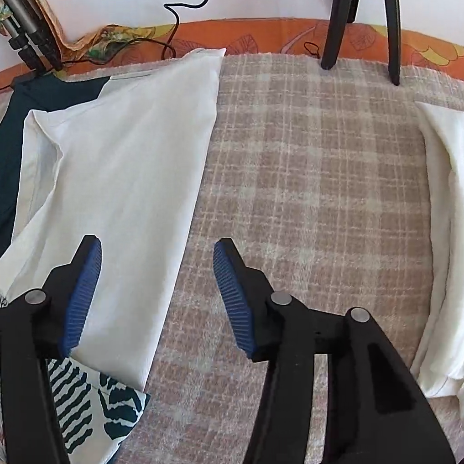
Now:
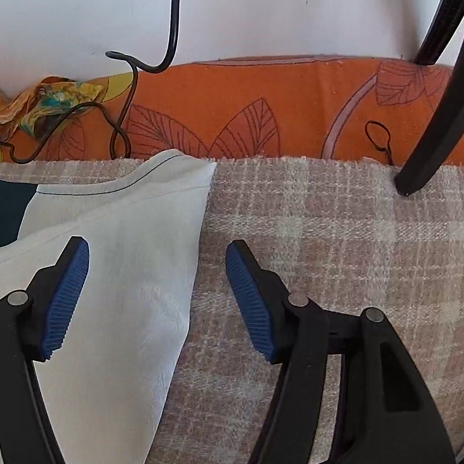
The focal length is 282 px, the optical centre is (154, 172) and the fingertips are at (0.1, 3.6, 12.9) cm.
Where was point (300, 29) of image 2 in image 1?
[271, 3]
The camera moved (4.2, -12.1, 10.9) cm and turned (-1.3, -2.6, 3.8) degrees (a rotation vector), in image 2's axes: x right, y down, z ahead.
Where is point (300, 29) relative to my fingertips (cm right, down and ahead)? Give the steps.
Match in image 1: (271, 3)
Lens distortion: too large to triangulate
Depth by eye ≈ 14.0 cm
Right of the camera ≈ 9.0 cm
Down from the camera ≈ -8.8 cm
Offset = (right, down, depth) − fingertips = (9.0, -8.8, 14.0) − (0.1, 3.6, 12.9) = (8.9, -12.4, 1.1) cm
Between the fingers? no
